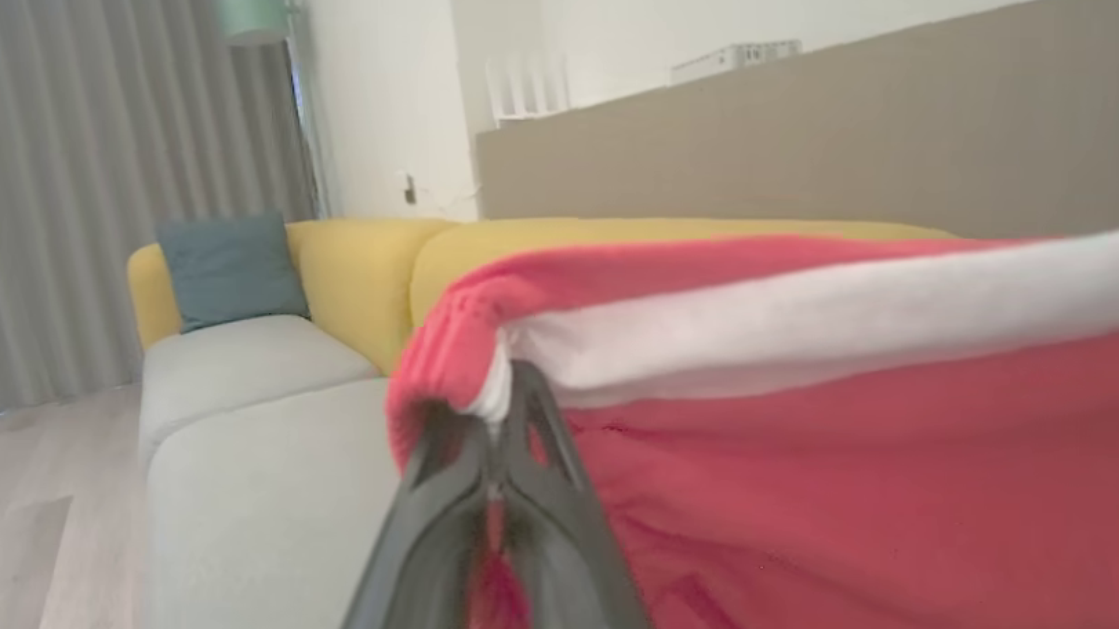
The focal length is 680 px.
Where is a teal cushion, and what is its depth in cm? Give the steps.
Pixel: (235, 282)
Edges: (171, 278), (292, 263)
Apparent size = √((292 − 171)² + (278 − 263)²) = 122 px
True size ≈ 43.6 cm
Depth = focal length × true size ÷ apparent size = 680 × 43.6 ÷ 122 = 243.0 cm
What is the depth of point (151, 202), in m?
3.26
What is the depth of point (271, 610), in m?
0.70
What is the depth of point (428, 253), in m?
1.51
